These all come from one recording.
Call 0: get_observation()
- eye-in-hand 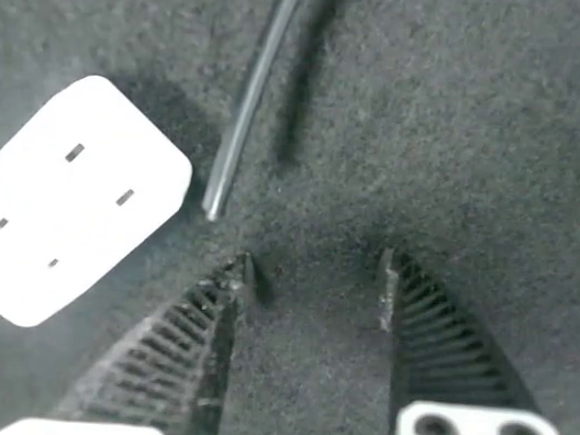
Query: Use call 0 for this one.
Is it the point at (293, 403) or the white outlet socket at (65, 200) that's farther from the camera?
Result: the point at (293, 403)
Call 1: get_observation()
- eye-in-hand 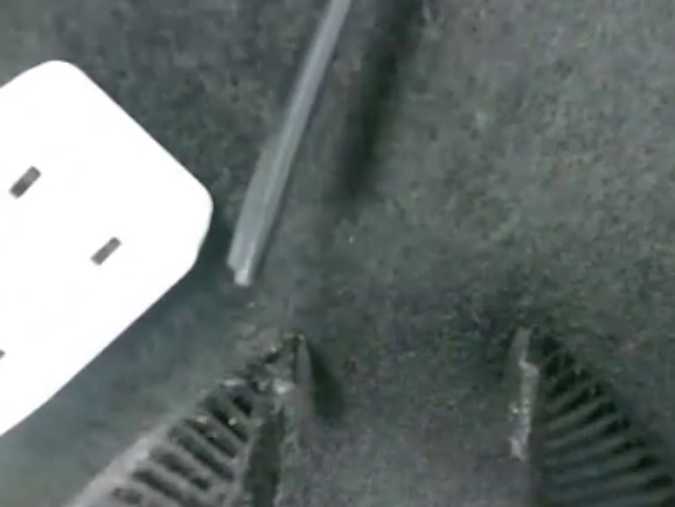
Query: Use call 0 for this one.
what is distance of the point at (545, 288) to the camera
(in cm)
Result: about 12.6 cm
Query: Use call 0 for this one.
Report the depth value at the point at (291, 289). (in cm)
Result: about 12.9 cm
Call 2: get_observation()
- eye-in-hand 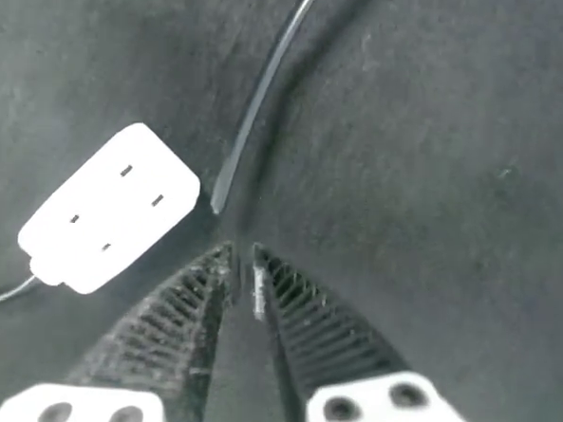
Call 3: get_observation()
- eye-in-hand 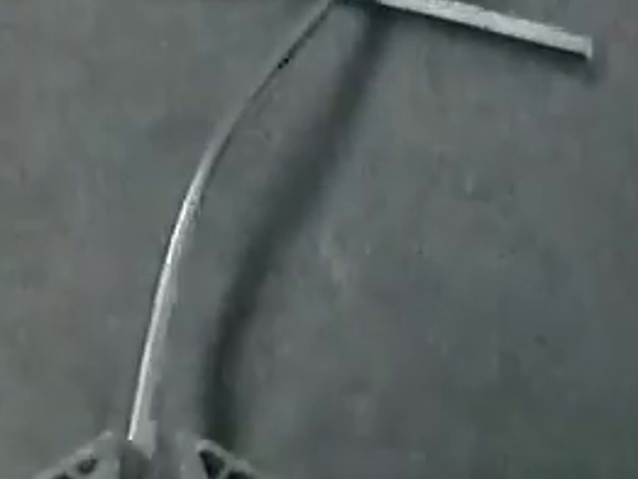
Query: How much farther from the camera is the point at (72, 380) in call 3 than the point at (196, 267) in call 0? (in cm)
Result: 6.1 cm
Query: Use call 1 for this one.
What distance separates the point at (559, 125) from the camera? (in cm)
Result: about 11.3 cm
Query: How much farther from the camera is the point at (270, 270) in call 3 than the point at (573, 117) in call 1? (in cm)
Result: 8.4 cm
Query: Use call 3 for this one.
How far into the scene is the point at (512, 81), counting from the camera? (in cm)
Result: about 21.2 cm
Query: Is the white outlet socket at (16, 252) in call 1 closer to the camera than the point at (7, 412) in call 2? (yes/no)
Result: no
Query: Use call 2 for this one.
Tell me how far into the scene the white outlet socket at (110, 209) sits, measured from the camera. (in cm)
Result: about 12.4 cm
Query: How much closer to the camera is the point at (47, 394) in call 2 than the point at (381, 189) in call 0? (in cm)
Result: 4.6 cm
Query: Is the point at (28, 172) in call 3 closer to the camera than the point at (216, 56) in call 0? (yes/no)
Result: no
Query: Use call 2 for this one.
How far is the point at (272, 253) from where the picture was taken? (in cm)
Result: about 12.3 cm
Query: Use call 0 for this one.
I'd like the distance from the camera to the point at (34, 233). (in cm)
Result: about 11.5 cm
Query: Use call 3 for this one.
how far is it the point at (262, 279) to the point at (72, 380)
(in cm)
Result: about 3.8 cm
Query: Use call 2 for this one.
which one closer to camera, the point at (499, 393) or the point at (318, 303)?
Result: the point at (318, 303)
